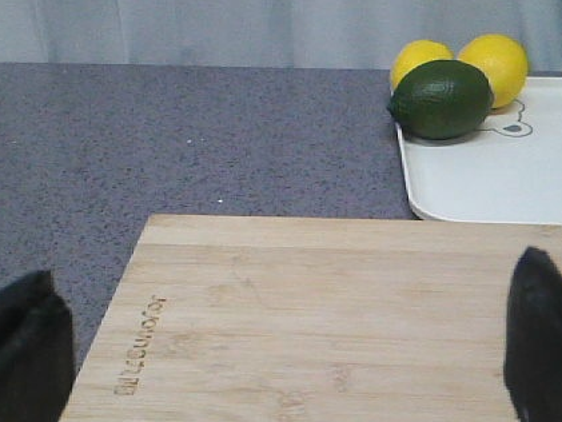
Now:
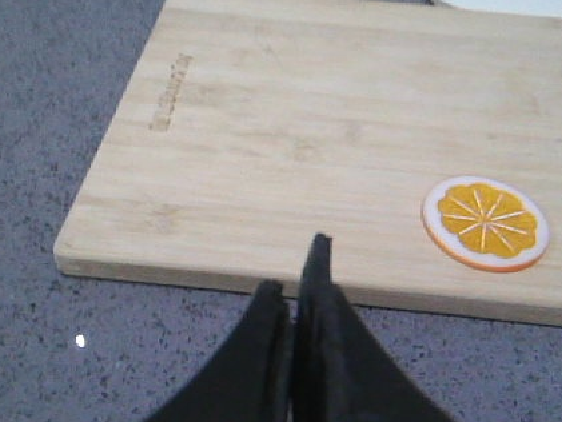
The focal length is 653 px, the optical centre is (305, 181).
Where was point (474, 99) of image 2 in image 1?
[472, 327]
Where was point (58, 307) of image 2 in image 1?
out of view
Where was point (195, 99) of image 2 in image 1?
[167, 351]
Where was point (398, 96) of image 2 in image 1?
[389, 330]
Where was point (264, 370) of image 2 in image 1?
on the gripper
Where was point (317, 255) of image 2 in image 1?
out of view
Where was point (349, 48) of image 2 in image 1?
[332, 275]
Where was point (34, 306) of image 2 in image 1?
out of view
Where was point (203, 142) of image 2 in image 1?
[174, 407]
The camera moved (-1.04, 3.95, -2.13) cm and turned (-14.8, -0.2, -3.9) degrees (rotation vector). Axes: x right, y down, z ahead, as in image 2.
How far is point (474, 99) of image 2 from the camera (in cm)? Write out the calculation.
In image 1: (472, 327)
Lens distortion: small
Without the rotation = (472, 327) rotated by (14.8, 0.2, 3.9) degrees = (466, 167)
Shift in y = 167 − 99 = 68 px
Pixels from centre = 167 − 181 = -14 px
Depth = (focal length × move down − pixels from centre × move ahead) ÷ shift = (653 × 3.95 − (-14) × (-2.13)) ÷ 68 = (2579.35 − 29.82) ÷ 68 = 2549.53 ÷ 68 = 37.5 cm
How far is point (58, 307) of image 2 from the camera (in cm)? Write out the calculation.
In image 1: out of view, so can't triangulate
Depth ≈ 28.6 cm
